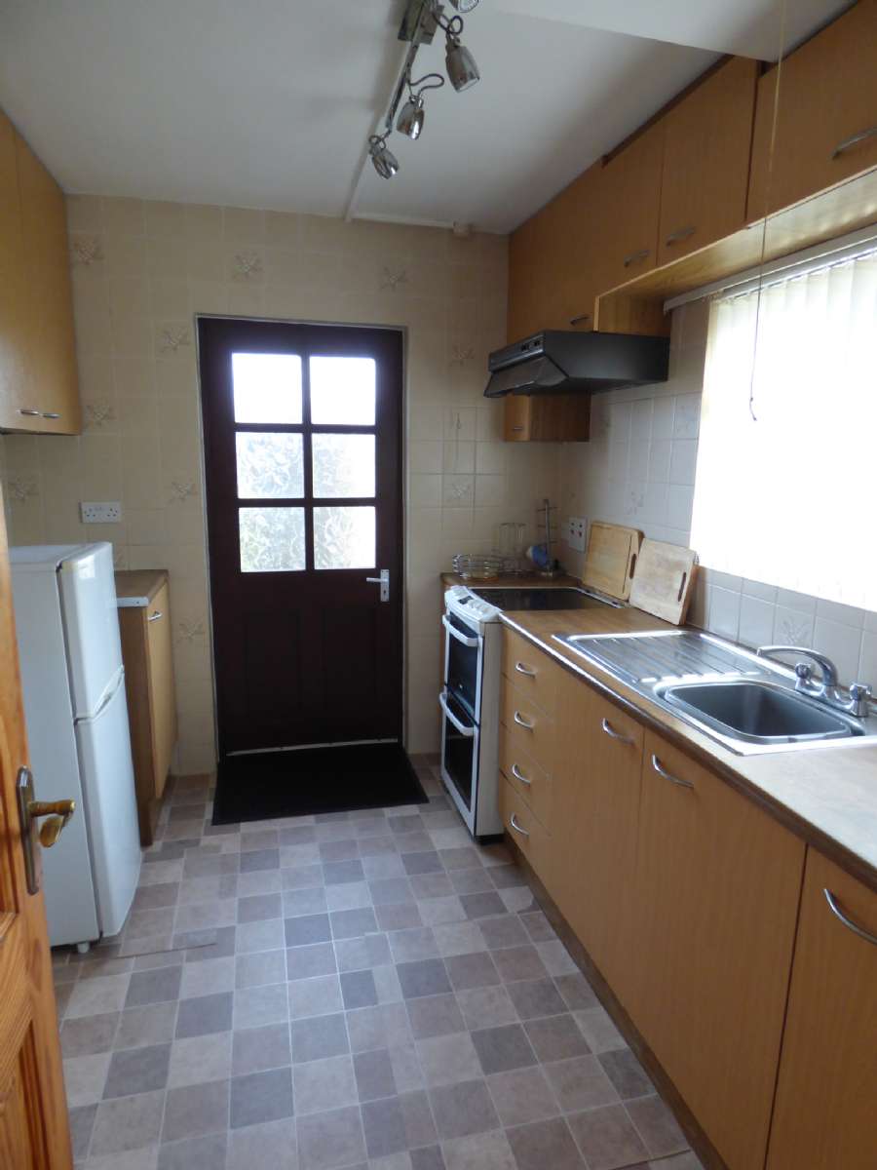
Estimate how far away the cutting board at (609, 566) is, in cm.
281.8
